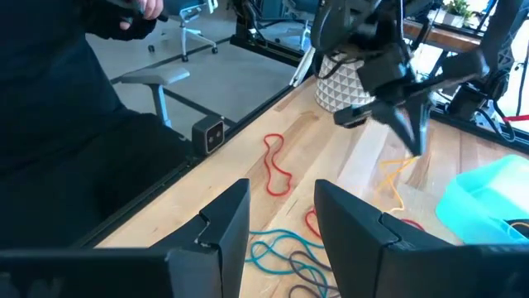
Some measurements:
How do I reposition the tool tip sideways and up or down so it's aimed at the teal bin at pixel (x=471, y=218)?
0.261 m to the right, 0.153 m down
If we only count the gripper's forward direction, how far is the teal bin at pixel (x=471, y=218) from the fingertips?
0.197 m
